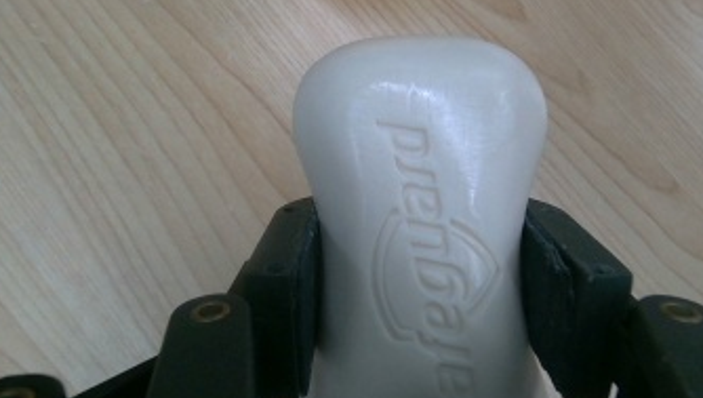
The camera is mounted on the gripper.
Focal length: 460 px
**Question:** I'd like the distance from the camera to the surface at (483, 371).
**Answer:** About 8.0 cm.

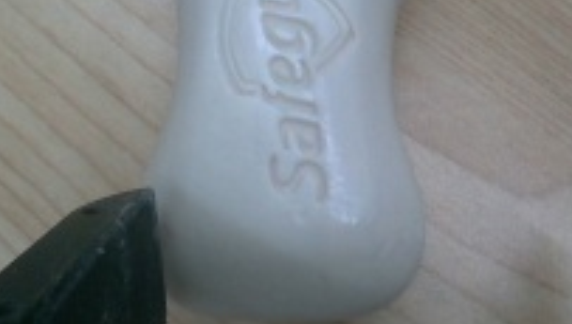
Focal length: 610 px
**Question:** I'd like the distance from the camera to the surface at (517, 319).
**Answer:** About 11.8 cm.

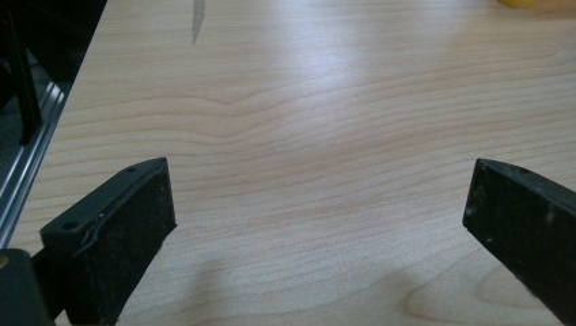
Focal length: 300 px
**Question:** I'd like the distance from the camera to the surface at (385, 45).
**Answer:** About 19.8 cm.

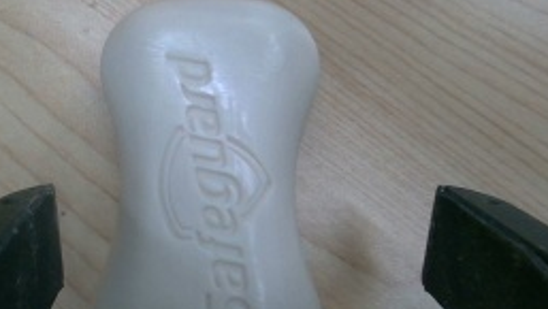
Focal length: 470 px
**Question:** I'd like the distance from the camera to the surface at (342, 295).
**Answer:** About 12.2 cm.

